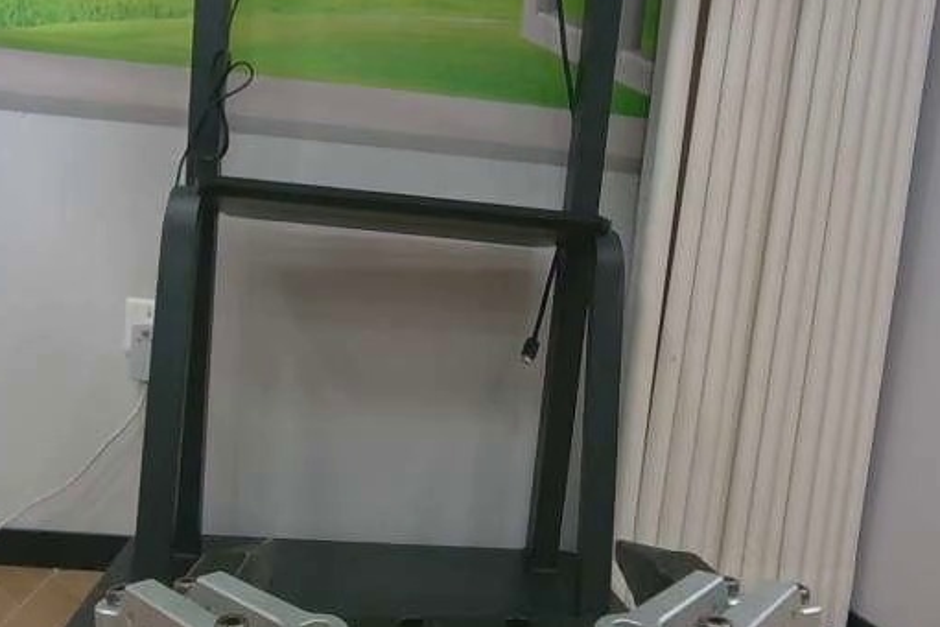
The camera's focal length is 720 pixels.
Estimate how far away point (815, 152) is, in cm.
98.5
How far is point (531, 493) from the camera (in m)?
1.09
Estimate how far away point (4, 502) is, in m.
1.11
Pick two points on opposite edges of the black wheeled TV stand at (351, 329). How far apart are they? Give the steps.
Actual size ≈ 54.7 cm
Edge pixels: (155, 322), (619, 340)
Apparent size = √((619 − 155)² + (340 − 322)²) = 464 px
